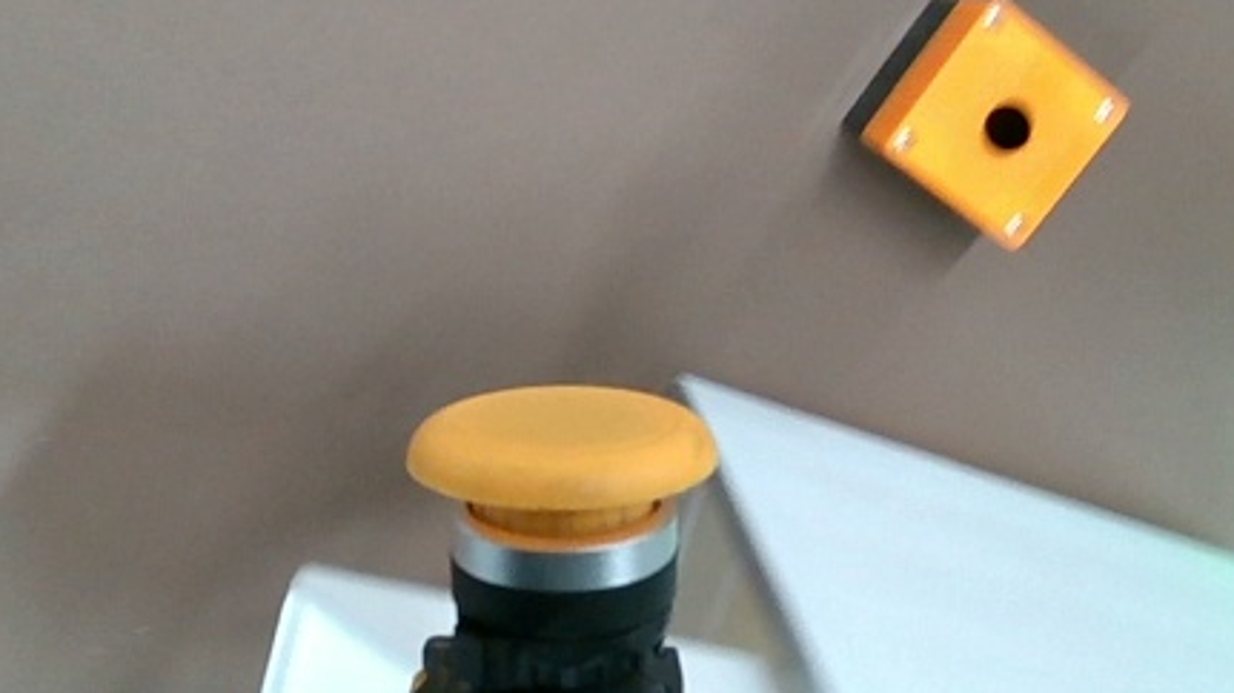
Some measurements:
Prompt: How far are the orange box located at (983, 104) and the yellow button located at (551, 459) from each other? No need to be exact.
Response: Around 37 cm, point to point.

